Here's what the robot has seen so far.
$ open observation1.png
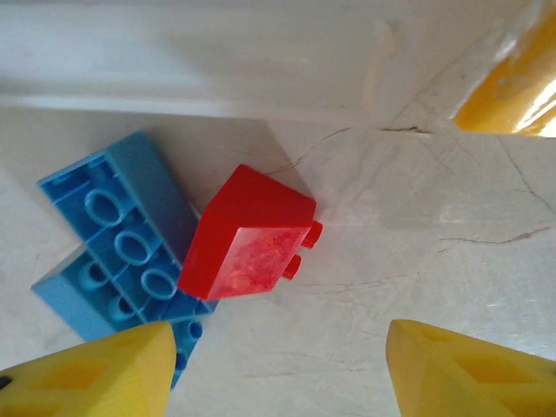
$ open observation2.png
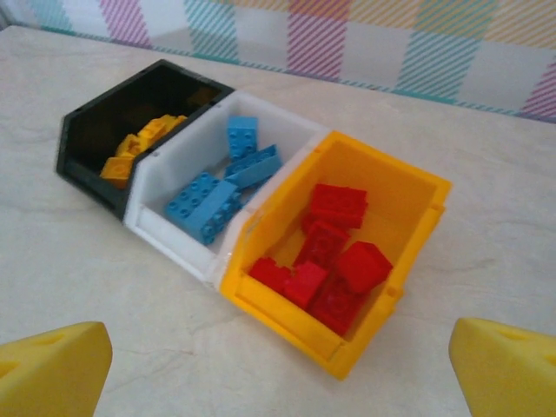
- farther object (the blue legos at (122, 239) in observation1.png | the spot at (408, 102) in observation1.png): The blue legos at (122, 239) in observation1.png.
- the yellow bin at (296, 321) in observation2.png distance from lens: 26 cm.
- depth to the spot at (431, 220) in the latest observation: 27 cm.
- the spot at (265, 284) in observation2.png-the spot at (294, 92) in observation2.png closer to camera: The spot at (265, 284) in observation2.png.
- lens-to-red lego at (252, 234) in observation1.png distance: 9 cm.
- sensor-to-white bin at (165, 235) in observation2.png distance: 31 cm.
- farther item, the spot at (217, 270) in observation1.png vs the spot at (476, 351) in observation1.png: The spot at (217, 270) in observation1.png.
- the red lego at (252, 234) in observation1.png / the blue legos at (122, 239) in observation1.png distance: 5 cm.
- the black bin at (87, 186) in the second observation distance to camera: 36 cm.
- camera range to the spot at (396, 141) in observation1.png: 10 cm.
